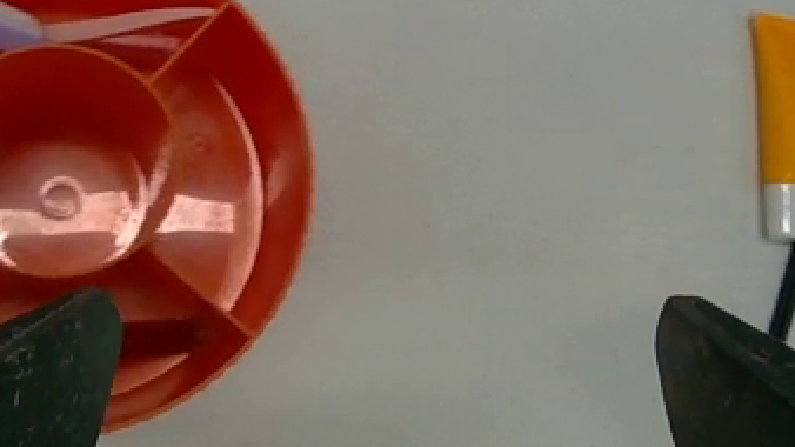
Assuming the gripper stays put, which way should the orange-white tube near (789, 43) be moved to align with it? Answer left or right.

left

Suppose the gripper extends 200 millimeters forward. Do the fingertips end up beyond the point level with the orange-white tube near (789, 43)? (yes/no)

No

